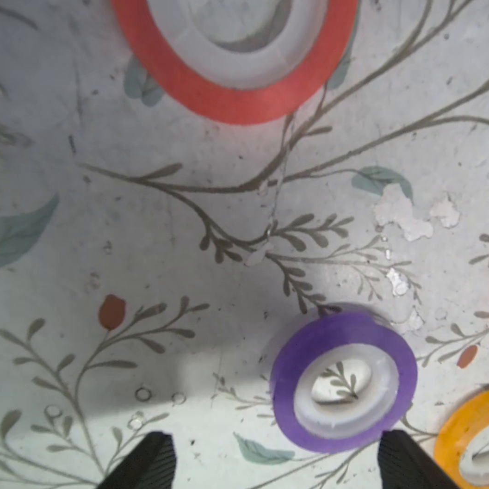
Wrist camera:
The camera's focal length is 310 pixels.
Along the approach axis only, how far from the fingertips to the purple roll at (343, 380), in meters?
0.024m
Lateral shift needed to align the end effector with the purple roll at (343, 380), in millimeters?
22mm to the right
